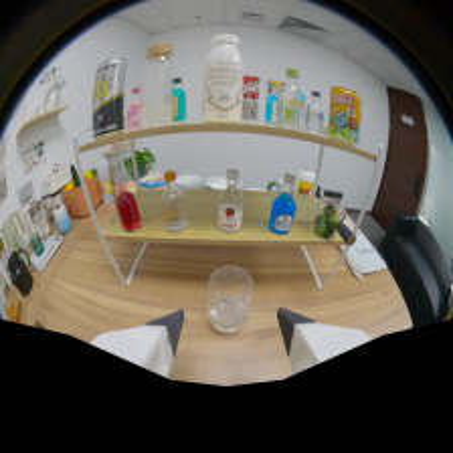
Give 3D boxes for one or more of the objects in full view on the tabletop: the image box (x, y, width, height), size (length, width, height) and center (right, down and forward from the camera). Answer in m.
1. clear drinking glass: [206, 265, 47, 69]; [0.069, 0.064, 0.134]; [0.004, 0.134, 0.270] m

